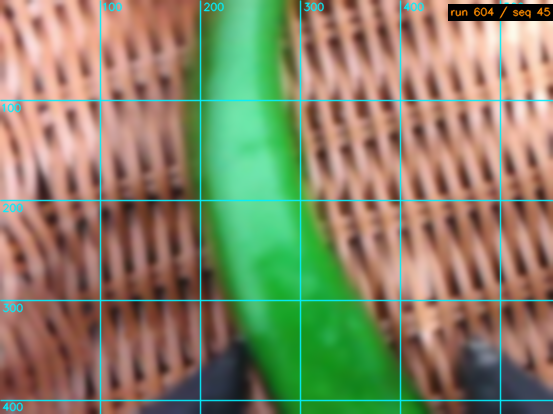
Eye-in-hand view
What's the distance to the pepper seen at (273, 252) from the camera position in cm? Approximately 12.1 cm.
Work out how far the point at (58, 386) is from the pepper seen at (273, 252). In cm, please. Approximately 6.8 cm.
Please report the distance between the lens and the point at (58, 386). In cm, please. Approximately 15.7 cm.
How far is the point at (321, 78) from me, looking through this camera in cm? Approximately 15.7 cm.
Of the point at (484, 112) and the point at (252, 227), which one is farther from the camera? The point at (484, 112).
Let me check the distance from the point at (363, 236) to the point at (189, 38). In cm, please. Approximately 6.0 cm.
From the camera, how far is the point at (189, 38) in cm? Approximately 15.8 cm.
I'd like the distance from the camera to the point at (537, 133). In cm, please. Approximately 15.2 cm.
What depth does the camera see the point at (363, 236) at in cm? Approximately 15.3 cm.
